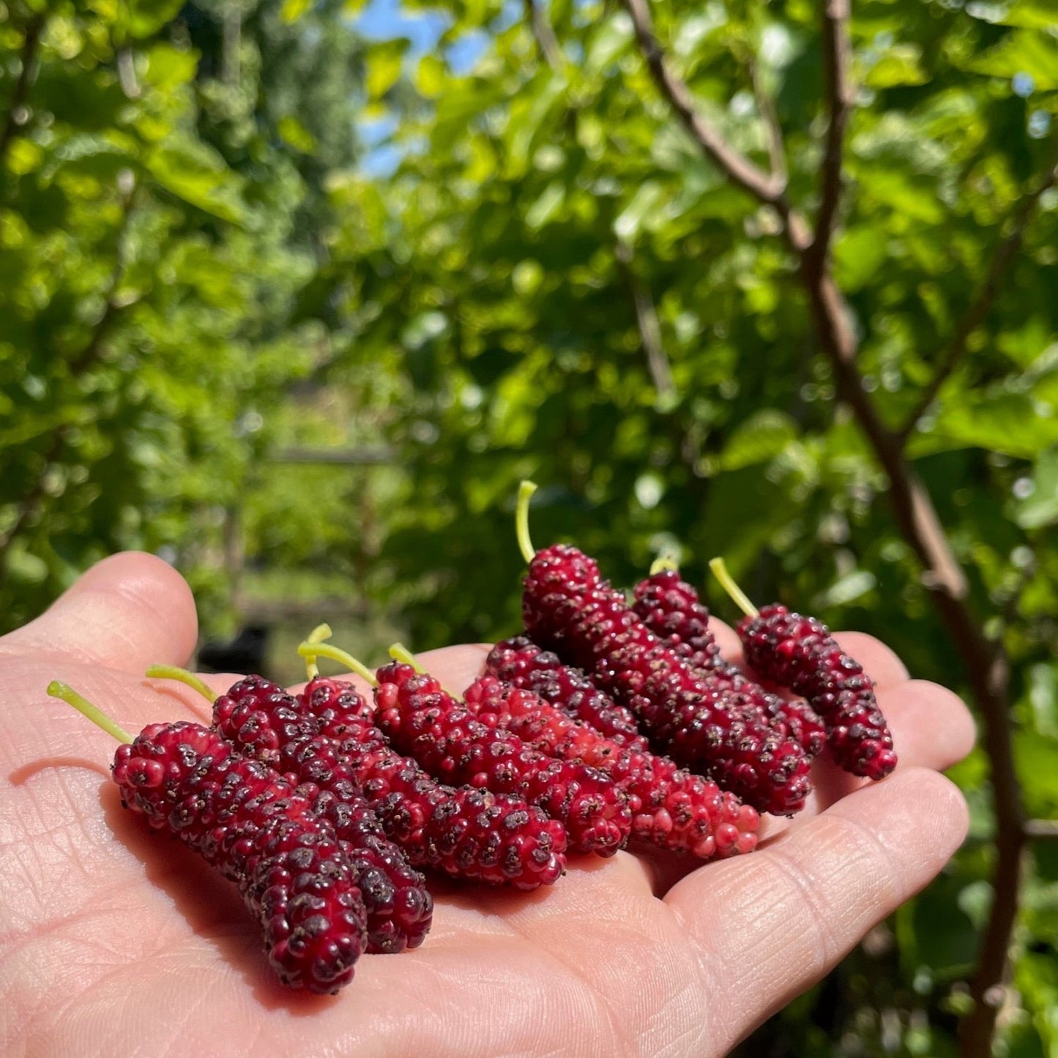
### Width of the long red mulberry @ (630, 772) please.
11 mm.

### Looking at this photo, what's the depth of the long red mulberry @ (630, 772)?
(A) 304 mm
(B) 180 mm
B

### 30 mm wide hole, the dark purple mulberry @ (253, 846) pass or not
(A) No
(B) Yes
B

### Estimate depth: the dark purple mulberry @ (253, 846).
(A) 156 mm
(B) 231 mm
A

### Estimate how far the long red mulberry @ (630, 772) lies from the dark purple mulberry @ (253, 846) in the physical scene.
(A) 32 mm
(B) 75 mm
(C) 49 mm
C

